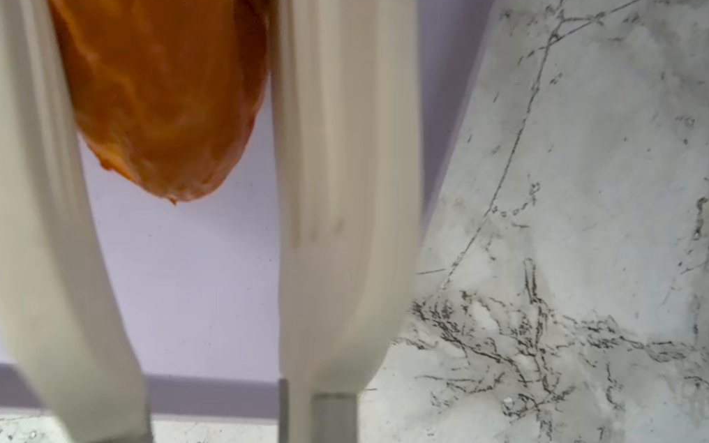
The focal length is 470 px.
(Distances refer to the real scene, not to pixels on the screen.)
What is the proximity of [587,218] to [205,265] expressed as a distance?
0.158 metres

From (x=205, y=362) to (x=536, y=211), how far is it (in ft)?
0.461

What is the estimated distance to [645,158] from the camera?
0.734 ft

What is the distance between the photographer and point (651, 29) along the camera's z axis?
0.677ft

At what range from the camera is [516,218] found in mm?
205

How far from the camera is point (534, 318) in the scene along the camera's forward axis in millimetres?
224

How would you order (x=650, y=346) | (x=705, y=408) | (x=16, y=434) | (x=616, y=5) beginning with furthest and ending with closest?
1. (x=705, y=408)
2. (x=650, y=346)
3. (x=616, y=5)
4. (x=16, y=434)

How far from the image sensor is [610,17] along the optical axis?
0.197 metres

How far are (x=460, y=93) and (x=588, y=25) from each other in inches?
2.29

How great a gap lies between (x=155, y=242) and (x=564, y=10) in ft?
0.515

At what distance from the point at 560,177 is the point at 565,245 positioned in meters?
0.029

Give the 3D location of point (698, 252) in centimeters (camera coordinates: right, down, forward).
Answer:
(14.8, 1.6, 25.3)

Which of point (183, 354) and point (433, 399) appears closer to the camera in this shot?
point (183, 354)

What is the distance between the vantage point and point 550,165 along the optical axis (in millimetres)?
204

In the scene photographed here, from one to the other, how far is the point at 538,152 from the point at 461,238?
4.0cm

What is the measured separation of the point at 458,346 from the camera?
21.1 centimetres

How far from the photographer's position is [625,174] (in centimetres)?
22.2

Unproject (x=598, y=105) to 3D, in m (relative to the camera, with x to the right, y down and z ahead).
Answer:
(0.086, -0.038, 0.206)

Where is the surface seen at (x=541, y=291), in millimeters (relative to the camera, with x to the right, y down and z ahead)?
(75, 29, 221)

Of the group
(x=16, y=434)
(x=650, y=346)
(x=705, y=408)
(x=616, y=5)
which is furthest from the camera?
(x=705, y=408)

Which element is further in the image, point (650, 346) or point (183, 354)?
point (650, 346)

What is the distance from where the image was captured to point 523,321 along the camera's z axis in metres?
0.223

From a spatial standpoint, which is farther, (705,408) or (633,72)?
(705,408)
